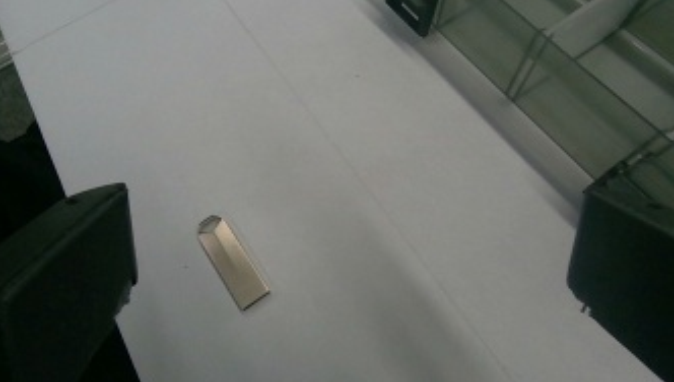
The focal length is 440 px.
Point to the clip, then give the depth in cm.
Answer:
(232,263), 16.9 cm

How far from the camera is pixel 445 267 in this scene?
165mm

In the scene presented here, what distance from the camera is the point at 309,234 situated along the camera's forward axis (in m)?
0.173

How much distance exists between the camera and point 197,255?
172mm

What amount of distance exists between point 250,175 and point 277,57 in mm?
60

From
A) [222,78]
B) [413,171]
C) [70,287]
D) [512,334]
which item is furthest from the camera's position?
[222,78]

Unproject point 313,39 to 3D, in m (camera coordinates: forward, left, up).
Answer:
(0.206, 0.011, 0.072)

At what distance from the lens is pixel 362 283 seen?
165 millimetres

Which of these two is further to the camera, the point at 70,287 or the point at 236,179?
the point at 236,179

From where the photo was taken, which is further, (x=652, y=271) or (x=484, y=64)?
(x=484, y=64)

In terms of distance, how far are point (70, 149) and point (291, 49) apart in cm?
11.1

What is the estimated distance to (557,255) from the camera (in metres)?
0.165

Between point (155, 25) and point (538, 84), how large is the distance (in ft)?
0.587

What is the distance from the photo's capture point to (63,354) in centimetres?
6.5

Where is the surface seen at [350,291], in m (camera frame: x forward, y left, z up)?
(0.164, -0.005, -0.037)

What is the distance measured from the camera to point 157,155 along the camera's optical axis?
0.188 meters

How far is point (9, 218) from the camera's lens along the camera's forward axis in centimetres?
22.8
